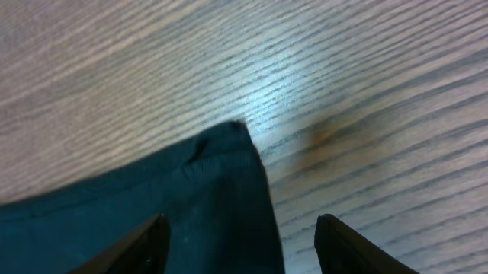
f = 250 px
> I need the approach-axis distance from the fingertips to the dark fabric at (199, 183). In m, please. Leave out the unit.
0.056
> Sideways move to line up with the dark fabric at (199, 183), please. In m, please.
0.027 to the left
